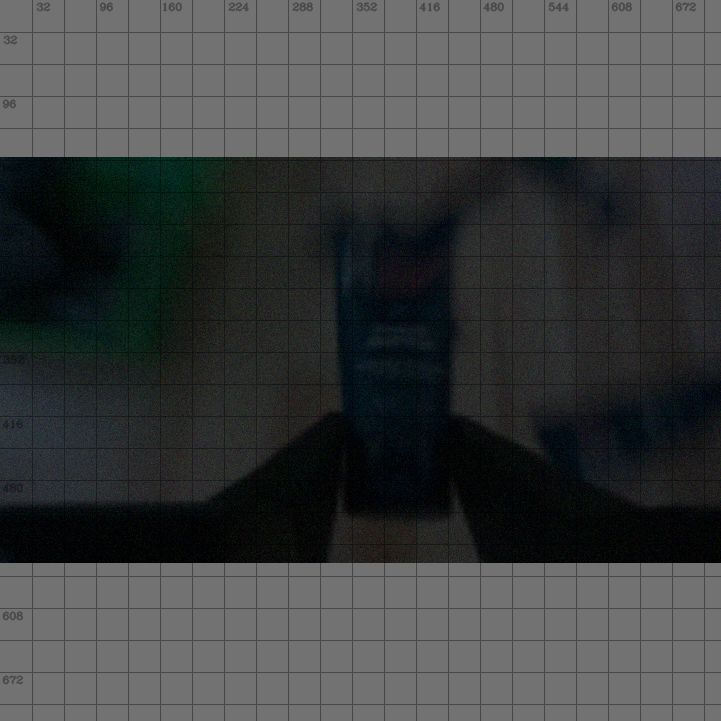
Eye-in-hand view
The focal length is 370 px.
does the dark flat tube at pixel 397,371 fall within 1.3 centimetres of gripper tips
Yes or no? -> no
